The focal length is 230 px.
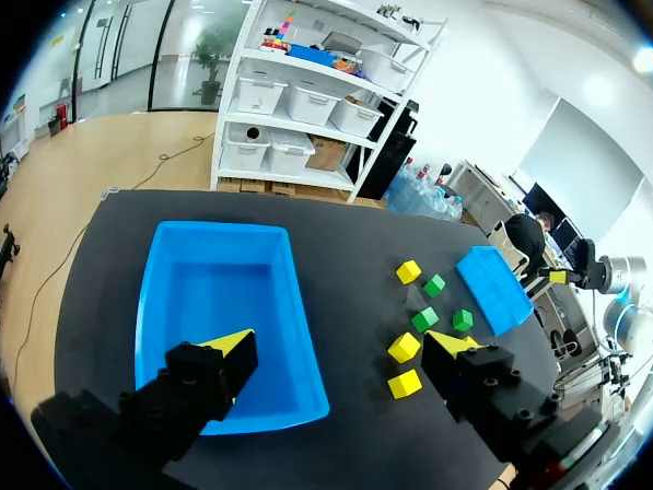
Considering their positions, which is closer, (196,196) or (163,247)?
(163,247)

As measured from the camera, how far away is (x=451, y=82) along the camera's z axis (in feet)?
5.29

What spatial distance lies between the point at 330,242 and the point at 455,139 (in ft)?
8.36

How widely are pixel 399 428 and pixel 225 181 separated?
5.475 ft

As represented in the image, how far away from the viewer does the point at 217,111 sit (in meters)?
2.28

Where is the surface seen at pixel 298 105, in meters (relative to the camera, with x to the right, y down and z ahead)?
(-0.183, -0.849, 1.213)

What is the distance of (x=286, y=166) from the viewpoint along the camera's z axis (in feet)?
5.00

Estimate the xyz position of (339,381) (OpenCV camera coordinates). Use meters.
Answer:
(0.015, 0.170, 0.252)

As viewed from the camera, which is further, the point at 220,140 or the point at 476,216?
the point at 476,216

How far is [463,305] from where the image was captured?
435mm

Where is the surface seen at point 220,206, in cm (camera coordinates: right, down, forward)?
(-19.0, -7.0, 37.8)

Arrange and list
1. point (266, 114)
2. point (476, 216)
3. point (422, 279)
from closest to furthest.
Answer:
point (422, 279) → point (266, 114) → point (476, 216)

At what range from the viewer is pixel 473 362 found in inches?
2.31

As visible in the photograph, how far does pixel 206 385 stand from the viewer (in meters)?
0.06

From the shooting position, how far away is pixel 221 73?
1897 millimetres

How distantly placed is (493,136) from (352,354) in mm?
3207

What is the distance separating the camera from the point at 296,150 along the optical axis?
1436mm

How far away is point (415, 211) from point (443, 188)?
445 millimetres

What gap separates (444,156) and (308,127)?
5.877ft

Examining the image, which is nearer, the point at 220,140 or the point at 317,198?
the point at 220,140

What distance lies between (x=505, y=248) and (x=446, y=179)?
155.3cm

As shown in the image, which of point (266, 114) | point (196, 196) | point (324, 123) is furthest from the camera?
point (324, 123)

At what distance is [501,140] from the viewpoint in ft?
7.21
